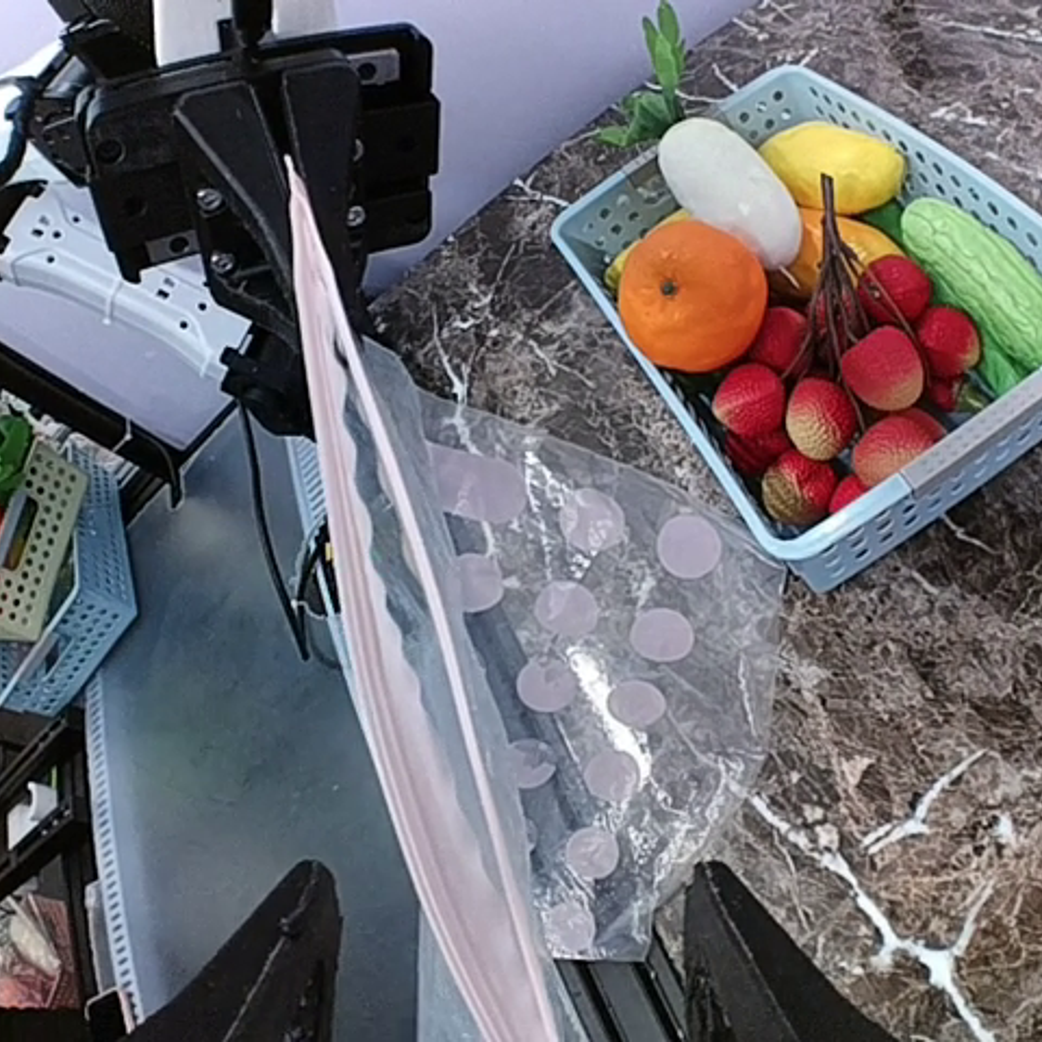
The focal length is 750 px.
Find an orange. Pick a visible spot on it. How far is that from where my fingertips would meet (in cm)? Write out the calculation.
Where the fingertips would meet: pixel (511, 898), depth ≈ 9.4 cm
Orange: pixel (691, 298), depth ≈ 31.9 cm
Ahead = object depth - fingertip depth = 31.9 - 9.4 = 22.5 cm
Right of the fingertips ≈ 8.2 cm
Down from the fingertips ≈ -15.2 cm
Distance = √(ahead² + right² + down²) = √(22.5² + 8.2² + (-15.2)²) = 28.4 cm
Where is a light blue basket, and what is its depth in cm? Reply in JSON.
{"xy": [40, 678], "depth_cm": 67.3}
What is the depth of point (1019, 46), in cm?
40.1
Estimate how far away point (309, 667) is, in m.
0.54
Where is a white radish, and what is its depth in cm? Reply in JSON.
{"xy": [715, 172], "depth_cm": 36.9}
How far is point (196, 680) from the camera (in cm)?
60.9
